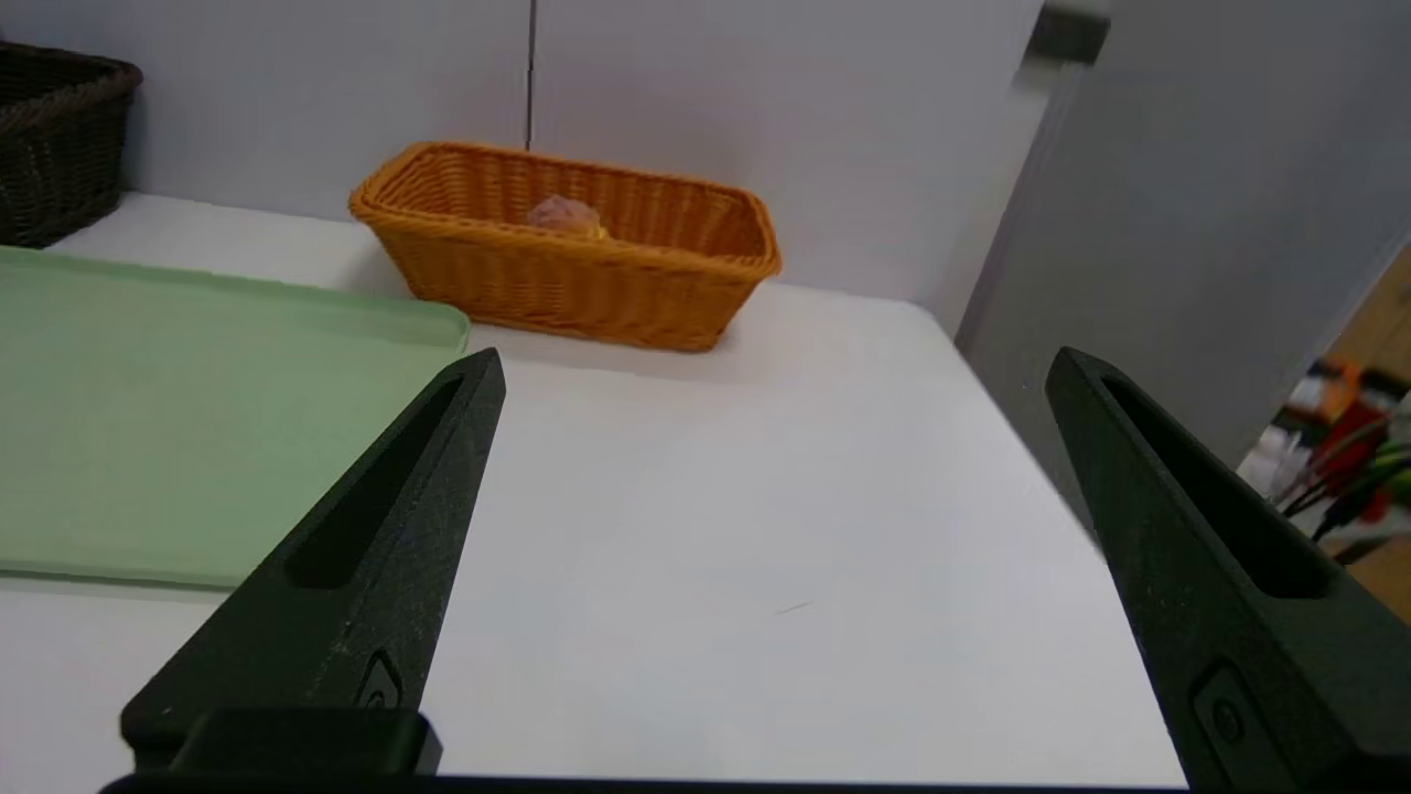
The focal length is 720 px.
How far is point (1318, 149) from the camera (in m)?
0.863
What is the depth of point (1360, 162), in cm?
83.6
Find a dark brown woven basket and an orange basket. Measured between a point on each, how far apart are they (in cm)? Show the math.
Dark brown woven basket: pixel (66, 89), depth ≈ 48.5 cm
Orange basket: pixel (648, 288), depth ≈ 49.5 cm
Offset across the image ≈ 41.9 cm
Depth offset = 49.5 - 48.5 = 1.0 cm
Total distance = sqrt(offset across the image^2 + depth offset^2) = sqrt(41.9^2 + 1.0^2) = 41.9 cm
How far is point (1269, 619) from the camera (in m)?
0.068
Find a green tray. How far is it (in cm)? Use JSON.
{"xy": [203, 387], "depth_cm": 40.1}
